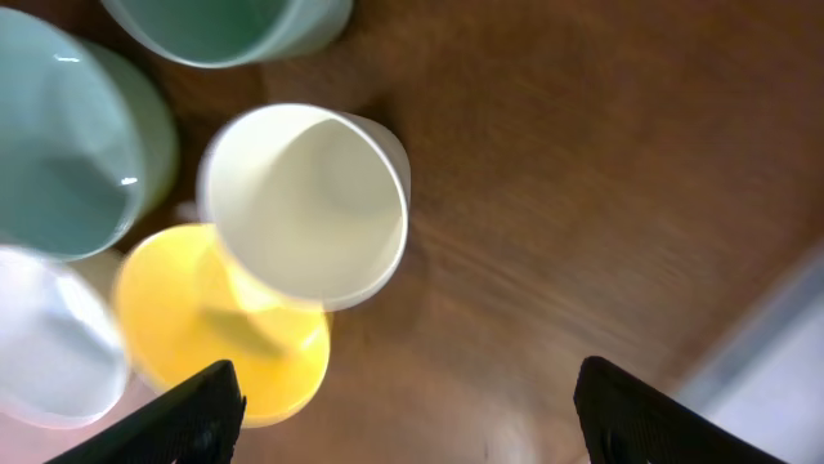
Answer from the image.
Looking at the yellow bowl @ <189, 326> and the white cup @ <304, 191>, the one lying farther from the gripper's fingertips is the yellow bowl.
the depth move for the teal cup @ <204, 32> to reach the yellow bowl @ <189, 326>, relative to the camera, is farther
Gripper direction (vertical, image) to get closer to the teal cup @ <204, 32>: up.
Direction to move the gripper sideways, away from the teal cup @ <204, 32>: right.
